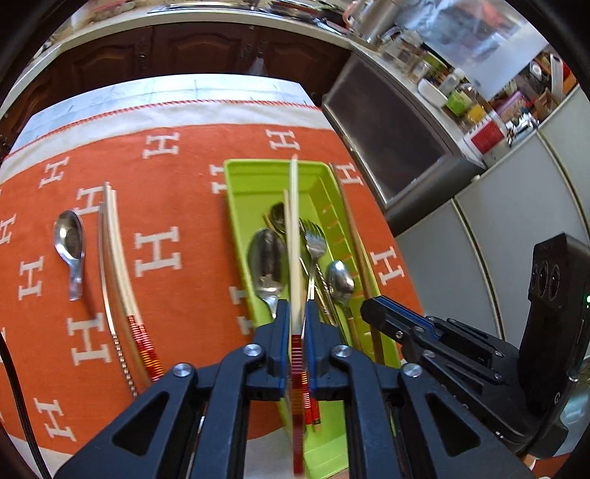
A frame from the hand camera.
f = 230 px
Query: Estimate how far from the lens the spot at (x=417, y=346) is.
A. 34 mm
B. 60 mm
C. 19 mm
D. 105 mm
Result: D
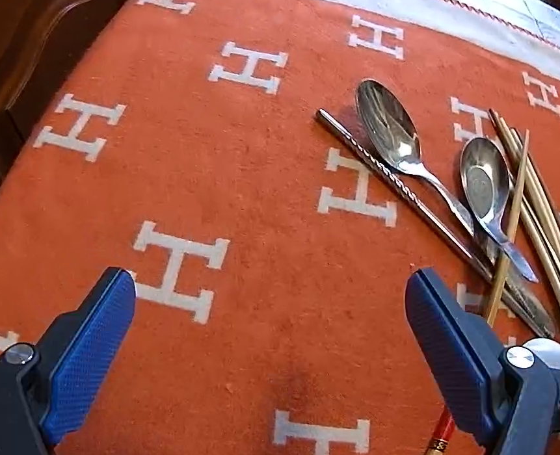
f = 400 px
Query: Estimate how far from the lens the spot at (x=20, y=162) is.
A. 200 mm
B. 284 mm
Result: A
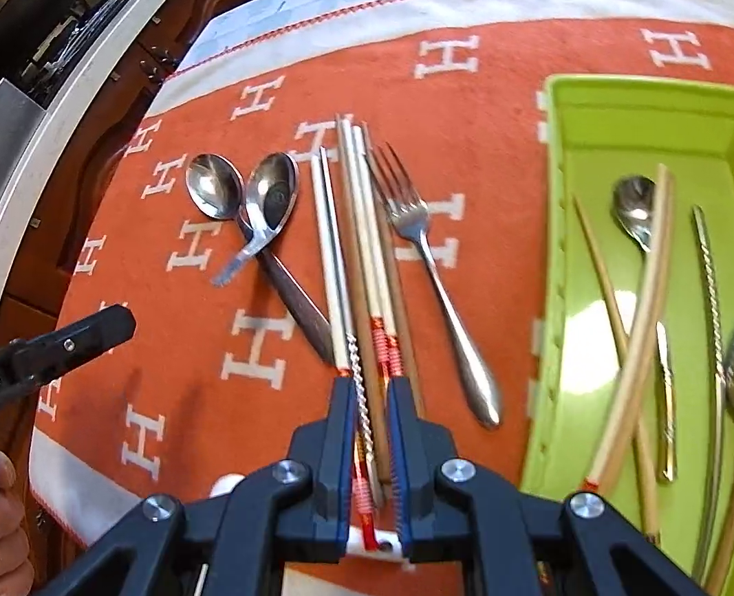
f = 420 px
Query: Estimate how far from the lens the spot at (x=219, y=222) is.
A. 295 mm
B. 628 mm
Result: A
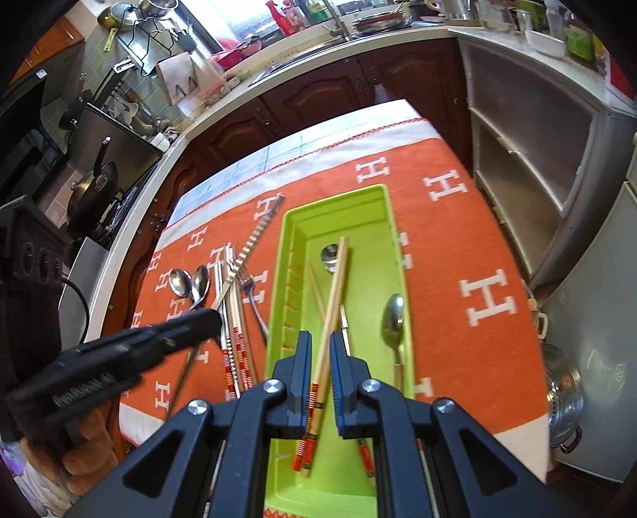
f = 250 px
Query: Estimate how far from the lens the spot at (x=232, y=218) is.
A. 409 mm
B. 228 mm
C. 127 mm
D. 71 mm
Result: A
